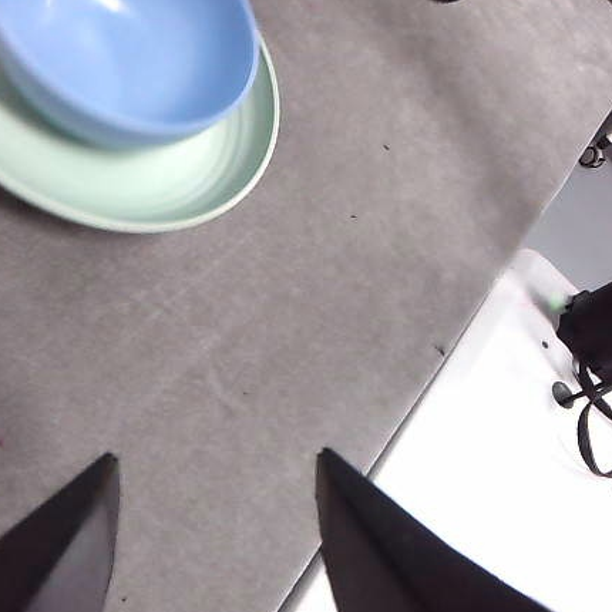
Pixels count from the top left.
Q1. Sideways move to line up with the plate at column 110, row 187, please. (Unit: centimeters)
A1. 6.2 cm to the left

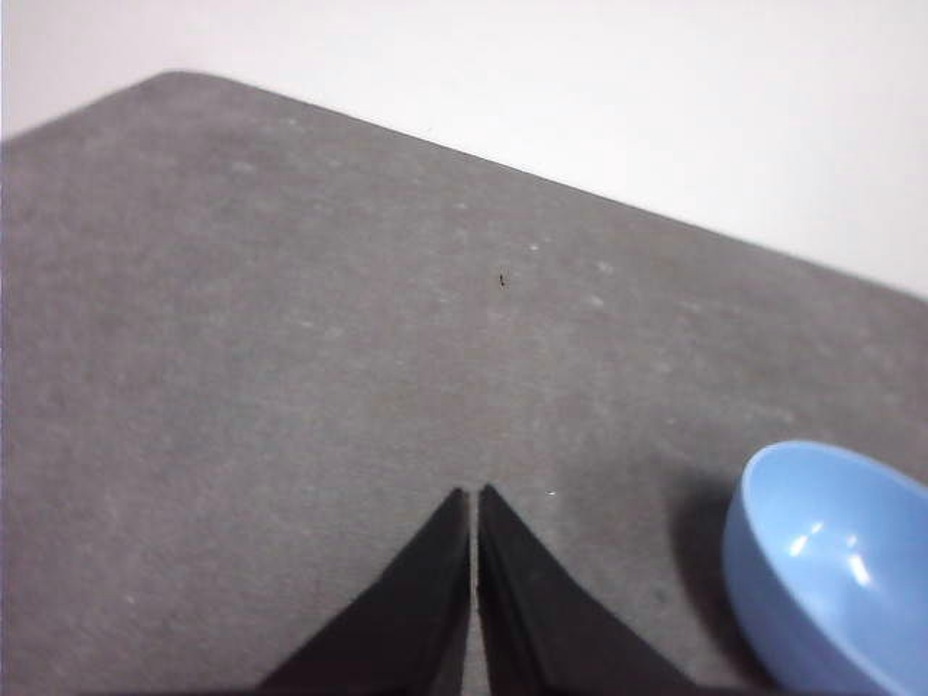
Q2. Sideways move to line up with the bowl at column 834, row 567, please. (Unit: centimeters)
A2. 16.7 cm to the right

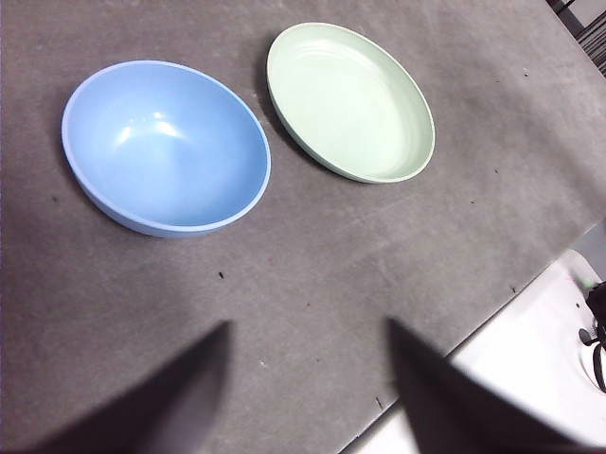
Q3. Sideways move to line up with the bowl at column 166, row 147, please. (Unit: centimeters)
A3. 11.4 cm to the left

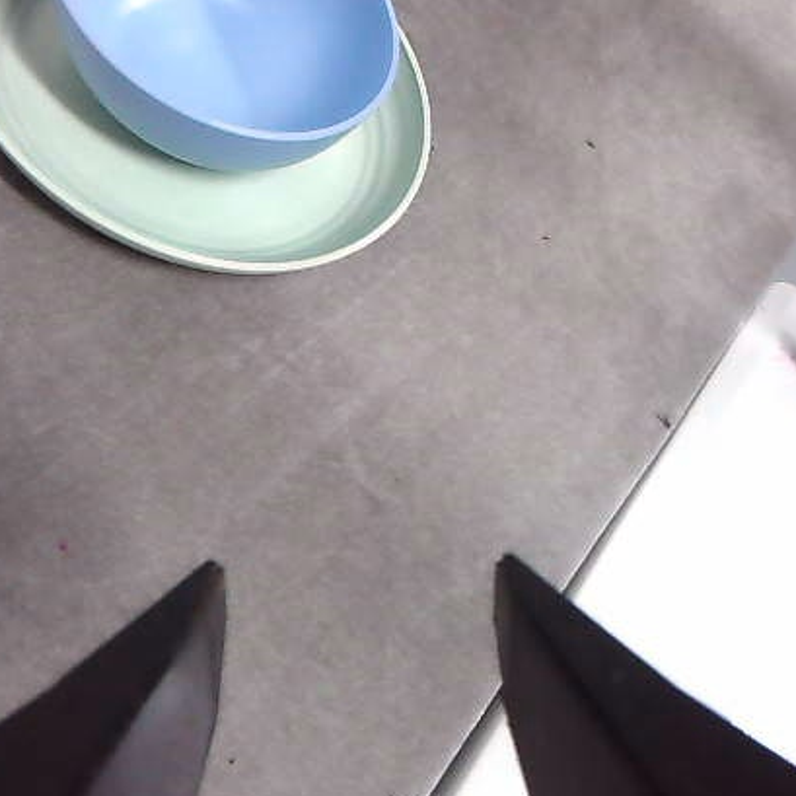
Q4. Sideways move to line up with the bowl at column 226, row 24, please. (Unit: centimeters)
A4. 6.2 cm to the left

